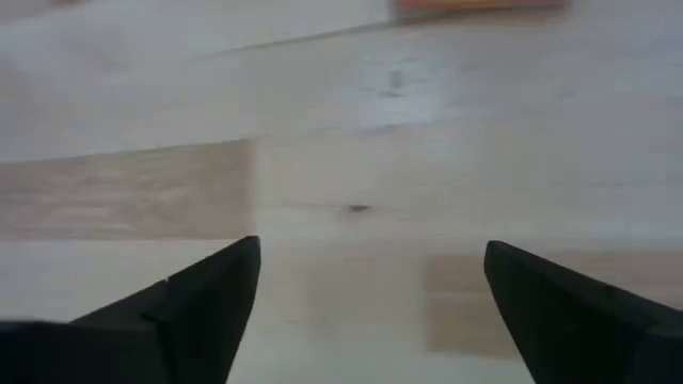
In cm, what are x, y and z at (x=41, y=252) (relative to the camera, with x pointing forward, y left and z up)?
(20.2, 17.7, -3.5)

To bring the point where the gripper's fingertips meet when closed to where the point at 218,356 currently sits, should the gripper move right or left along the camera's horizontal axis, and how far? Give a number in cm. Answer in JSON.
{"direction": "left", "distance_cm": 3.9}

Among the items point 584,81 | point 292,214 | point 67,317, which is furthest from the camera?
point 67,317

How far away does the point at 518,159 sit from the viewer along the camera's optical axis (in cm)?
12.6

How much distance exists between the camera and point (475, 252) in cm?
13.0

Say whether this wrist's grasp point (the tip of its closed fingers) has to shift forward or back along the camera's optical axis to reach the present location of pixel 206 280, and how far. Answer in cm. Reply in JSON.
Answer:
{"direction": "back", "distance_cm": 3.5}

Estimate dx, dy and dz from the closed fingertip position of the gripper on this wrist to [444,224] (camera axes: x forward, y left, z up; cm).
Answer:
(2.4, -2.9, 0.7)

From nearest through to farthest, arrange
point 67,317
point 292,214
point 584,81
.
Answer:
point 584,81, point 292,214, point 67,317

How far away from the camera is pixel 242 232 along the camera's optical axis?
0.161 m

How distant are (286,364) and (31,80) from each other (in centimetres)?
22.5

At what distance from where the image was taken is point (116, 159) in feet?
0.608

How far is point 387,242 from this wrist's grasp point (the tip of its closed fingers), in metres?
0.032

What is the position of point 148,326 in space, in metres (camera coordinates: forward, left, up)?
(0.056, 0.031, -0.022)

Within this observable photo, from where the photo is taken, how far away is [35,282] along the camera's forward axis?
0.663 feet

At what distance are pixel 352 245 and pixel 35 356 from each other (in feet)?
0.374

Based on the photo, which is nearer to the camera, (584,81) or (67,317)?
(584,81)

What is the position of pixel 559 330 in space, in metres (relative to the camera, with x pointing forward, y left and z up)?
(0.075, -0.048, -0.030)

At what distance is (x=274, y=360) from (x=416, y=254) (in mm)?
80

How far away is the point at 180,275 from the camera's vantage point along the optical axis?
0.076 m

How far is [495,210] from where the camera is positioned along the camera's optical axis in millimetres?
128

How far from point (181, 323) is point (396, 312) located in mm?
94

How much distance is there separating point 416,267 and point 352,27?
4.07 inches

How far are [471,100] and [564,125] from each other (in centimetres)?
3.3

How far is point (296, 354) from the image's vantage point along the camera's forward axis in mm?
151

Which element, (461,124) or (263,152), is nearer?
(461,124)

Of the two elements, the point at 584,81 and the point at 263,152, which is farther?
the point at 263,152

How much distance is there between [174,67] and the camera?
175mm
